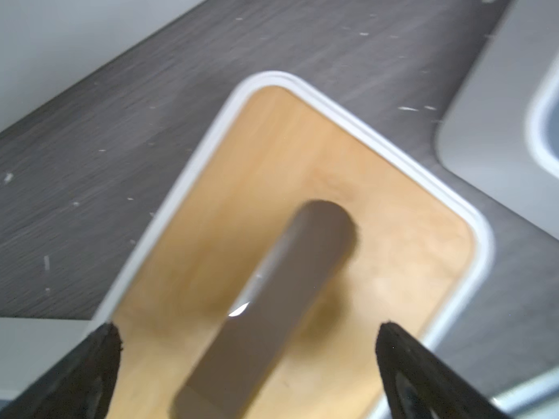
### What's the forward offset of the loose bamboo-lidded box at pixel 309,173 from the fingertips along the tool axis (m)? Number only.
0.035

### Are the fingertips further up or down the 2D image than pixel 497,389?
up

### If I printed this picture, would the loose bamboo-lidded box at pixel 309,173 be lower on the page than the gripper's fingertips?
no

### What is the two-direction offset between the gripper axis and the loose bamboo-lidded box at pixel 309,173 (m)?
right 0.026, up 0.045

